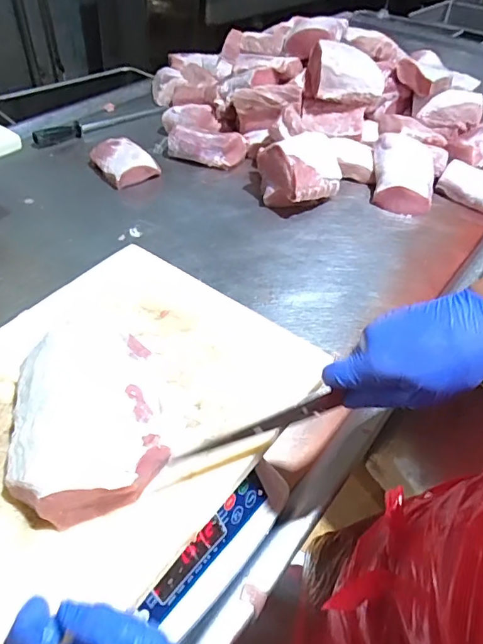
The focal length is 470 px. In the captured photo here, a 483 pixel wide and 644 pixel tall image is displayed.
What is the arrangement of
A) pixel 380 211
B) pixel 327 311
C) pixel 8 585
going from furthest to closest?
1. pixel 380 211
2. pixel 327 311
3. pixel 8 585

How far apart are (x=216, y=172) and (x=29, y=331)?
0.76m

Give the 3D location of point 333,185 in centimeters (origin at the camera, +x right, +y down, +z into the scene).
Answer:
(19.9, -29.5, 100.3)

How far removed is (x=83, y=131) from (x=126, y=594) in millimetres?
1234

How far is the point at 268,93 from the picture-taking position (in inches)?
44.53

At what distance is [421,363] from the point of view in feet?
1.09

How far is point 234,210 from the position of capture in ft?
3.34

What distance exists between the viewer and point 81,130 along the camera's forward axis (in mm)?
1248

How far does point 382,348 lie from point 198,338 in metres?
0.21

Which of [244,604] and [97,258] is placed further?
[97,258]

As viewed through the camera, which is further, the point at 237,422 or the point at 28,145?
the point at 28,145

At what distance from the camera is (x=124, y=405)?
387mm

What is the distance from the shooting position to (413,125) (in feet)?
3.72

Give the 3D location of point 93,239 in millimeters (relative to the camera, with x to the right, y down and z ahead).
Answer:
(-297, -166, 934)

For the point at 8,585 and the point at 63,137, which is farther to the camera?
the point at 63,137

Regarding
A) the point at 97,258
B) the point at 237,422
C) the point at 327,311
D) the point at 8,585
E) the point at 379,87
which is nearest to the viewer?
the point at 8,585

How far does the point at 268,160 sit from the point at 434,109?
19.07 inches

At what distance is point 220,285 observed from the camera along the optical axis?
2.752 ft

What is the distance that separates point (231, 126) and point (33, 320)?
93.9cm

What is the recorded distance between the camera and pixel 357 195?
3.629ft

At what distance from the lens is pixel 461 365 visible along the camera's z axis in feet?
1.08

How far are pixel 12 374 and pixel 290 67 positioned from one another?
1.07 m

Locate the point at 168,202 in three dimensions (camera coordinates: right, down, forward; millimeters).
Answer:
(-160, -263, 1026)
